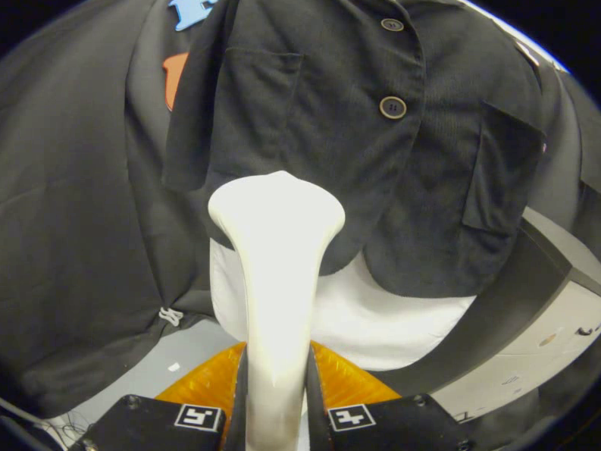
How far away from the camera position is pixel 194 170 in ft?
0.821

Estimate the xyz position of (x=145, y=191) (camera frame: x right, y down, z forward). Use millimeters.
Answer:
(-585, -166, 794)

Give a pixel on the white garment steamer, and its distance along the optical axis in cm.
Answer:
(274, 289), 12.4 cm

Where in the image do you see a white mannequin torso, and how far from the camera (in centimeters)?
[381,319], 25.9 centimeters

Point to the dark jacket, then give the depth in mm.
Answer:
(350,121), 188 mm

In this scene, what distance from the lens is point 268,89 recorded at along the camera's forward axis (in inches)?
7.41

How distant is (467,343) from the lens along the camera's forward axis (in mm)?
236

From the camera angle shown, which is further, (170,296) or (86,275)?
(170,296)

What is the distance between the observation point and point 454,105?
0.549 ft

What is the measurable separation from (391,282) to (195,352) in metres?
1.181

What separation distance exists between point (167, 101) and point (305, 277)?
32.42 inches

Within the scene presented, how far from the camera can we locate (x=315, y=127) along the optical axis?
196 millimetres

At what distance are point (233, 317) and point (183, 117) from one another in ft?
0.969

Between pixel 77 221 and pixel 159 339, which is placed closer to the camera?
pixel 77 221

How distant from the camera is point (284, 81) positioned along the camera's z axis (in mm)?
183

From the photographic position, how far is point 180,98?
21.9 centimetres

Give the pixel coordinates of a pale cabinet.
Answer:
(555, 311)

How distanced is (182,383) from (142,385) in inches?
46.88

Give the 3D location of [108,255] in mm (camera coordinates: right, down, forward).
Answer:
(-750, 117, 734)

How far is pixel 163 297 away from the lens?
1.108m
